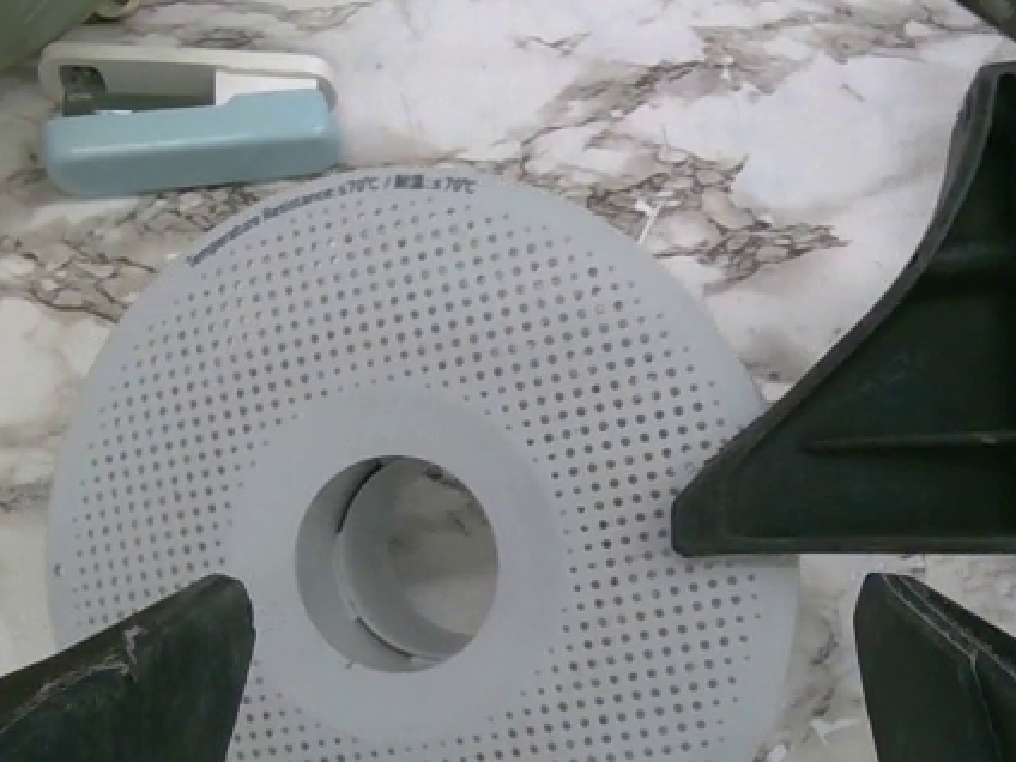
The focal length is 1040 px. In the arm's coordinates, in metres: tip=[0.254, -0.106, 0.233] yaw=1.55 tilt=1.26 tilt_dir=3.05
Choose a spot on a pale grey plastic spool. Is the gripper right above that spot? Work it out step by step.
Pale grey plastic spool: pixel (410, 317)
Going straight down, the gripper lands at: (469, 713)
Gap right in the picture ≈ -0.022 m
Gap up in the picture ≈ 0.091 m
Picture right, in the arm's axes = (cos(yaw), sin(yaw)) = (cos(1.55), sin(1.55)) = (0.021, 1.000)
Picture up, in the arm's axes = (-sin(yaw), cos(yaw)) = (-1.000, 0.021)
Move = gap right · picture right + gap up · picture up = -0.022 · (0.021, 1.000) + 0.091 · (-1.000, 0.021) = (-0.091, -0.020) m
Target = tip + move = (0.254, -0.106) + (-0.091, -0.020) = (0.163, -0.126) m
Length of the move = √((-0.091)² + (-0.020)²) = 0.093 m
Lined up (within 0.02 m)? 0.093 ≥ 0.02, so no
